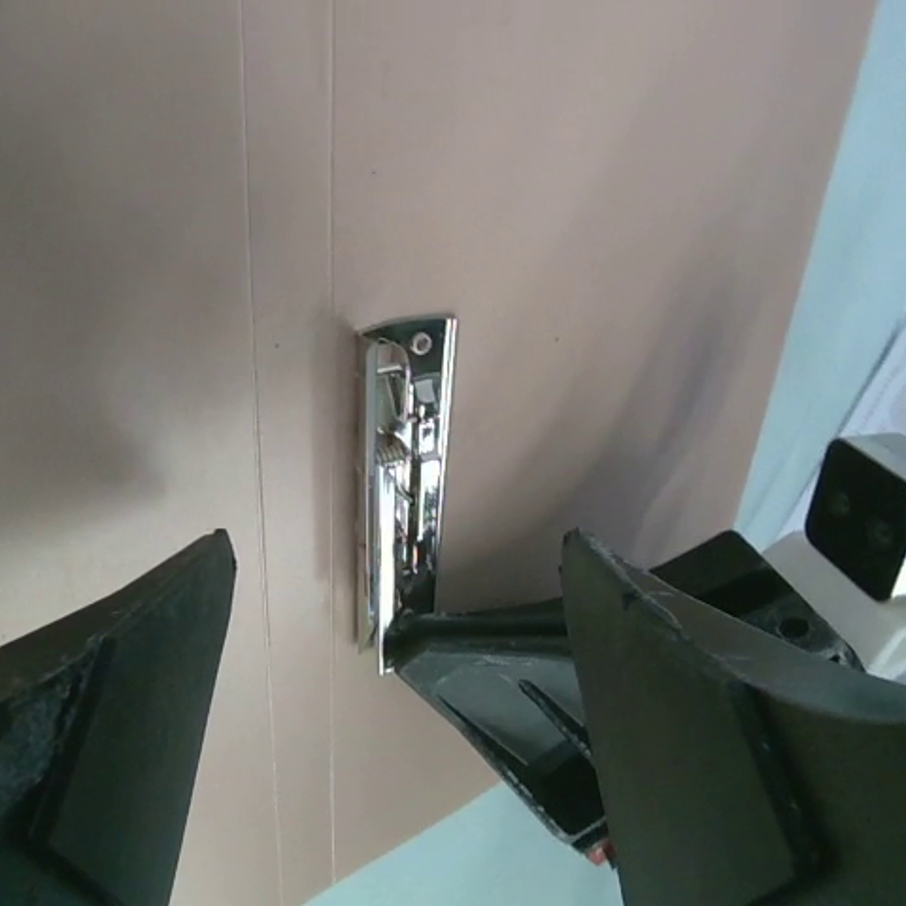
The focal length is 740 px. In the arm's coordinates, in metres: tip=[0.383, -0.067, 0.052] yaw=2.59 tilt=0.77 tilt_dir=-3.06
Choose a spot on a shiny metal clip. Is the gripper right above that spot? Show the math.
Shiny metal clip: pixel (408, 353)
Spot straight below the gripper: (294, 483)
Error right in the picture ≈ 0.034 m
Error up in the picture ≈ 0.025 m
Picture right, in the arm's axes = (cos(yaw), sin(yaw)) = (cos(2.59), sin(2.59)) = (-0.852, 0.524)
Picture up, in the arm's axes = (-sin(yaw), cos(yaw)) = (-0.524, -0.852)
Move = error right × picture right + error up × picture up = 0.034 × (-0.852, 0.524) + 0.025 × (-0.524, -0.852) = (-0.042, -0.003) m
New position = tip + move = (0.383, -0.067) + (-0.042, -0.003) = (0.341, -0.070) m
Length of the move = √((-0.042)² + (-0.003)²) = 0.042 m
Lined up (within 0.02 m)? 0.042 ≥ 0.02, so no
